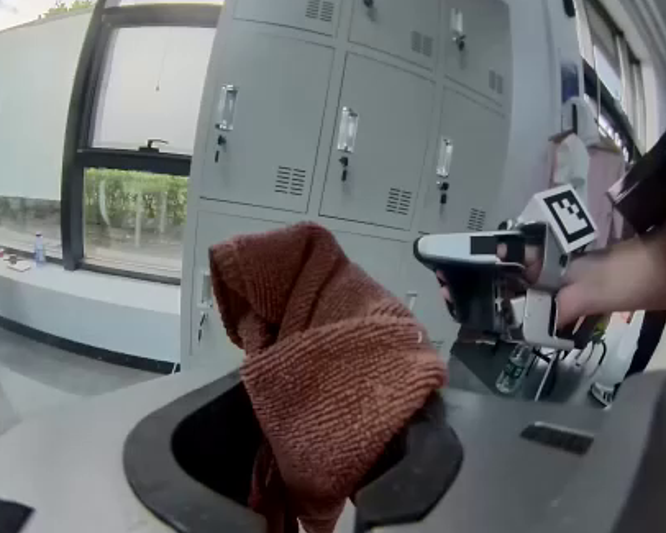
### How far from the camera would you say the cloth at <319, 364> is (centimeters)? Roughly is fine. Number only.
7

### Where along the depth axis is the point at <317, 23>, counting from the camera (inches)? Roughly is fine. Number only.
16

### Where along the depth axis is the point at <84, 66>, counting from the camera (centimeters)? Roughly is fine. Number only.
66

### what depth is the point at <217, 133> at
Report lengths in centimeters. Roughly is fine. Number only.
46

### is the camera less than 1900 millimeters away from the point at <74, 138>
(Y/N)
Y

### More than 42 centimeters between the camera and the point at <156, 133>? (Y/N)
Y

